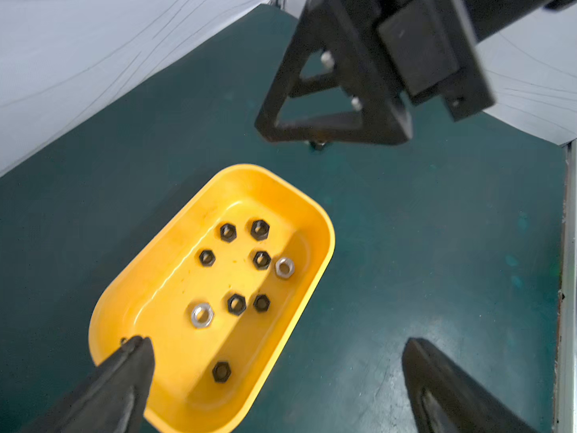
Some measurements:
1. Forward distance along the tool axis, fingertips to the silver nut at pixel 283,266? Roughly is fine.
about 0.21m
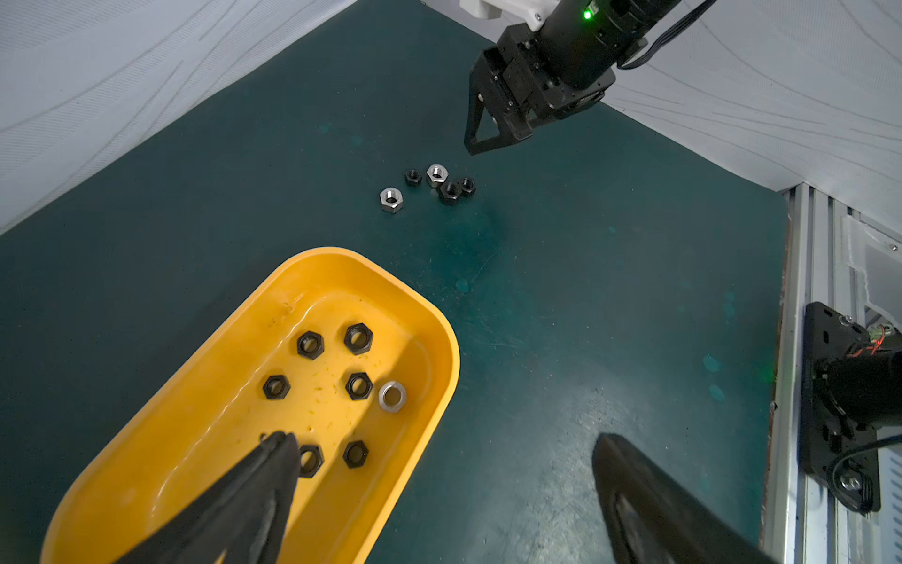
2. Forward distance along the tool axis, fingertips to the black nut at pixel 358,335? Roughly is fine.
about 0.18m
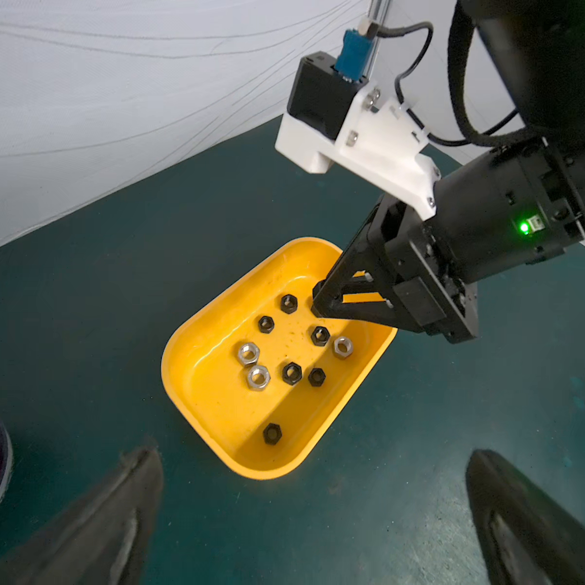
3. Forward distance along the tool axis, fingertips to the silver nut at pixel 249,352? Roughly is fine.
about 0.24m
